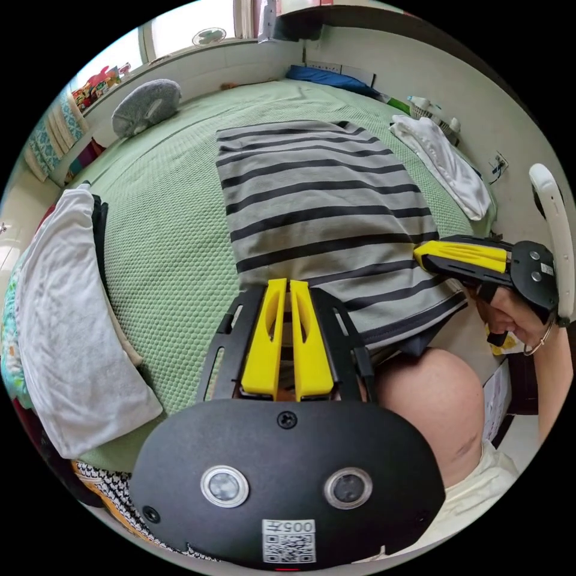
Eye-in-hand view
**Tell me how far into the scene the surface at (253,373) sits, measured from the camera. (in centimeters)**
I'd estimate 6.6 centimeters.

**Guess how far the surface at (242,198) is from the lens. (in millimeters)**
The camera is 170 millimeters from the surface at (242,198).

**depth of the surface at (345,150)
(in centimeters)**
Its depth is about 18.7 centimeters.

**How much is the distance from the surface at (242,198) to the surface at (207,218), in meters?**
Just about 0.052 meters.

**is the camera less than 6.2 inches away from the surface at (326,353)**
Yes.

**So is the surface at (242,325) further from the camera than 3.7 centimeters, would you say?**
Yes.

